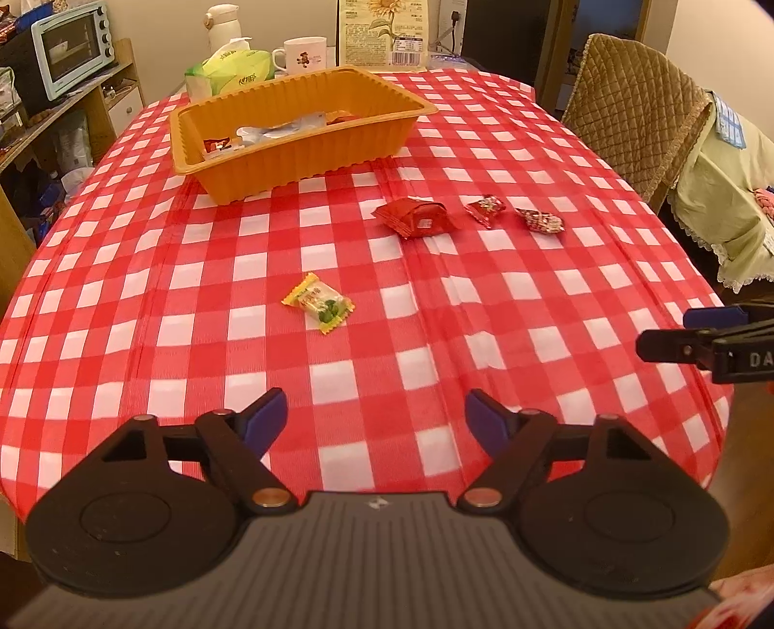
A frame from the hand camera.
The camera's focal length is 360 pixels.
> Would a gripper moving from the red-and-silver twisted candy located at x=541, y=221 to the red foil snack pouch need to go rightward in the frame?
no
> Which side of the red foil snack pouch, left or right in the camera view, faces away from the red-and-silver twisted candy located at x=541, y=221?
left
